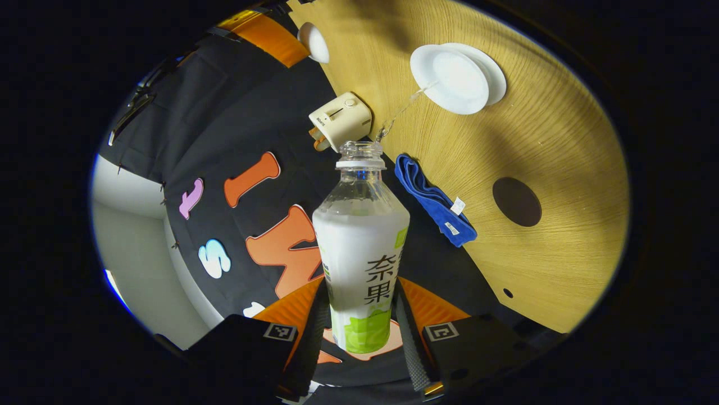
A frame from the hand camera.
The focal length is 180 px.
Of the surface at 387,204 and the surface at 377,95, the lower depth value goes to the surface at 387,204.
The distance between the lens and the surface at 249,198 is 653 millimeters.
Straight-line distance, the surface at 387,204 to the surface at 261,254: 668 millimeters.
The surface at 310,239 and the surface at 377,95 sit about 528 millimeters from each other.
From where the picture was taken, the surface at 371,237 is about 83 millimeters away.
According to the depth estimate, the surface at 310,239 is 578 millimeters from the camera.
